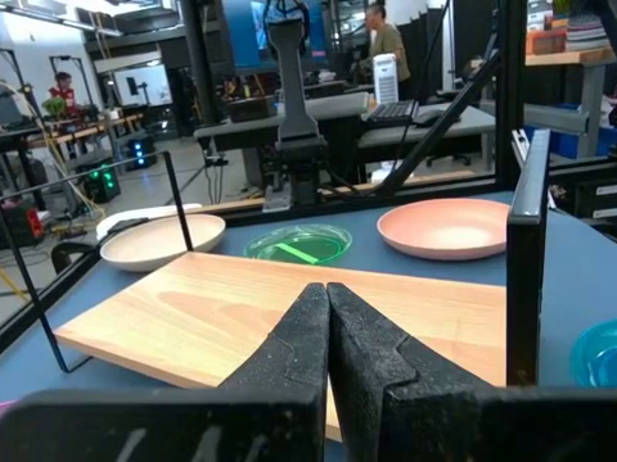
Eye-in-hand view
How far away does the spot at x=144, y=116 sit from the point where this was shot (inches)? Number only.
183.4

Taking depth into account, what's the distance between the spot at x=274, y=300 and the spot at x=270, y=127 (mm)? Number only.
733

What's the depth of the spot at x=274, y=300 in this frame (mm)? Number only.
391

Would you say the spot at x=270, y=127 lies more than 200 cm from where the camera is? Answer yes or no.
No.

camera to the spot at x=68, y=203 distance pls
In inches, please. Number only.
156.0

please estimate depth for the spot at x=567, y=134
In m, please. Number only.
2.182

